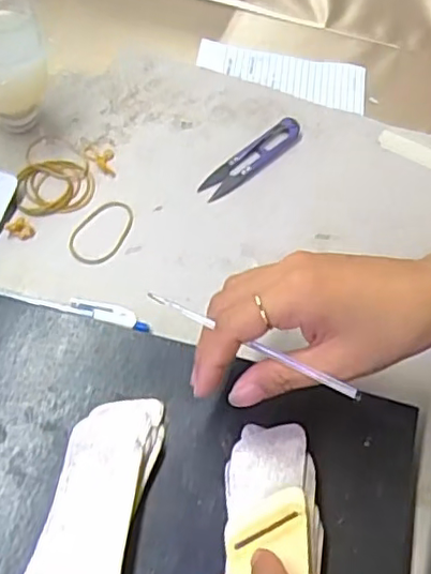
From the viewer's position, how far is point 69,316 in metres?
0.416

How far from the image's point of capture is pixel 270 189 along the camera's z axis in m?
0.494

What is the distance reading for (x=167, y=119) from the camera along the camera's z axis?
521mm

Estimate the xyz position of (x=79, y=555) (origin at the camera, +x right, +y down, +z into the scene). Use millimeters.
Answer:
(-67, 132, 342)

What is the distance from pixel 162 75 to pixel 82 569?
0.379 metres

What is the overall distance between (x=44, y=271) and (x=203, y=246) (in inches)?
4.43

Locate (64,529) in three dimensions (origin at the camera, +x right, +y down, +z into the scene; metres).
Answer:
(-0.076, 0.122, 0.347)

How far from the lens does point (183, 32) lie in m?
0.575

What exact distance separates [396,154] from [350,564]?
30.6 centimetres

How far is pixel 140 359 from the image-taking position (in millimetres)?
404

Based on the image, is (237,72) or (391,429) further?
(237,72)

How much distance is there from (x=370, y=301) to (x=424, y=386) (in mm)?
139

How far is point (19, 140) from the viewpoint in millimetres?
498

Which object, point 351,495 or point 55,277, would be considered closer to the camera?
point 351,495

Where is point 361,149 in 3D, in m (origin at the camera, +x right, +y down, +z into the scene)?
(0.121, -0.114, 0.517)

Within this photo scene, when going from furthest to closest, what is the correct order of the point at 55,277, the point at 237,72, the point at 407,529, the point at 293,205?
the point at 237,72 → the point at 293,205 → the point at 55,277 → the point at 407,529

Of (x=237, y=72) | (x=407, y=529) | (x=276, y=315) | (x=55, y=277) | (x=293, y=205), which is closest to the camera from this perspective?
(x=276, y=315)

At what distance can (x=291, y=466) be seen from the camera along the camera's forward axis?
1.183 feet

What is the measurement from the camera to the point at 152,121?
0.519 meters

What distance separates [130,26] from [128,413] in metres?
0.365

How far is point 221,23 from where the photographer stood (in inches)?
22.97

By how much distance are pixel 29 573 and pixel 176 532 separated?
75 millimetres

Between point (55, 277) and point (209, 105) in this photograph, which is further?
point (209, 105)
